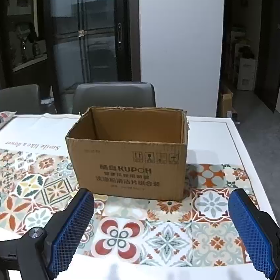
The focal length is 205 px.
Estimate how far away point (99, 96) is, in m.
0.844
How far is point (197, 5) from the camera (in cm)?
120.1
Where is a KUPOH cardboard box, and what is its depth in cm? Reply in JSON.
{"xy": [129, 162], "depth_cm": 37.1}
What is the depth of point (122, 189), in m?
0.414
